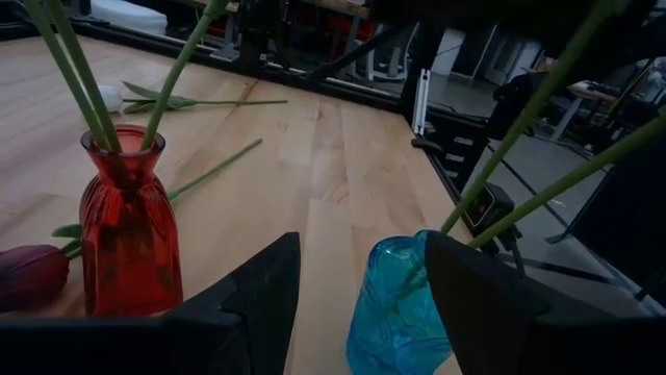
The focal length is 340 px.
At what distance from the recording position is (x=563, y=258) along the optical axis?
6.684 feet

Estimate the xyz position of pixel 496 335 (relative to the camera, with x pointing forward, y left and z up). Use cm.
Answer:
(6.8, -3.3, -3.0)

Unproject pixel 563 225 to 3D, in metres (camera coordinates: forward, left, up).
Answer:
(2.414, -1.650, -0.252)

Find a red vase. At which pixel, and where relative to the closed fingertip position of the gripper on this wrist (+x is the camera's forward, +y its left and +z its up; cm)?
(124,225), offset (7.4, 12.6, 0.0)

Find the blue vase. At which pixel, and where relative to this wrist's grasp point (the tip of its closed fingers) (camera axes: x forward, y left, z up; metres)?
(390,311), offset (0.064, -0.019, -0.044)

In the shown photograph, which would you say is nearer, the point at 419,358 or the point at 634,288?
the point at 419,358

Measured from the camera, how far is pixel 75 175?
0.311 metres

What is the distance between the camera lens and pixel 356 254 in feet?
1.033

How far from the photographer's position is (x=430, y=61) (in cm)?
70.8

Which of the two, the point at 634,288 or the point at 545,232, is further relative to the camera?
the point at 545,232

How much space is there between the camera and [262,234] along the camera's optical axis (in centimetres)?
30.6

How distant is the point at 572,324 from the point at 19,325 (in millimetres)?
71

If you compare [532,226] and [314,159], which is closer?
[314,159]

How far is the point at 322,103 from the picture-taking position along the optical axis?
69.0 centimetres

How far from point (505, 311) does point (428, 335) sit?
113mm

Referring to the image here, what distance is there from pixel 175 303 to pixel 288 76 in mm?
605

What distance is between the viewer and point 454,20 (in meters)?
0.138

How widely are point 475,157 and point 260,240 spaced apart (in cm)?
65.7

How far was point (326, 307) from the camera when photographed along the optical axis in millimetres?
254
